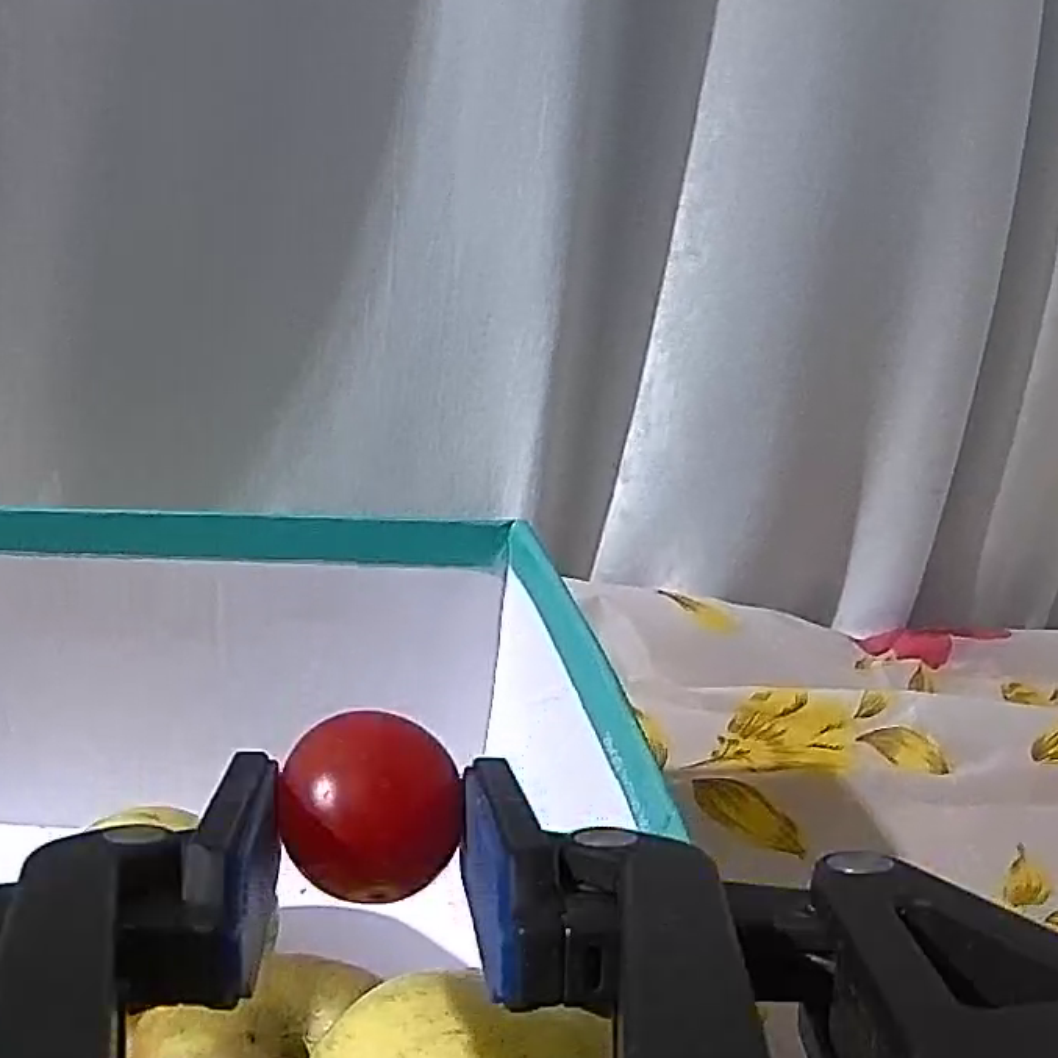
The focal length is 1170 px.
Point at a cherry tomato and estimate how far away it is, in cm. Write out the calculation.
Location: (368, 805)
Opposite edges: (369, 710), (369, 904)
Span in pixels = 904 - 710 = 194 px
Real span ≈ 2.3 cm
Distance = focal length · real span / span in pixels = 1170 · 2.3 / 194 = 13.9 cm
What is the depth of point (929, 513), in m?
0.467
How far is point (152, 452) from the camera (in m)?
0.461
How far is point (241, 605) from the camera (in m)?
0.315
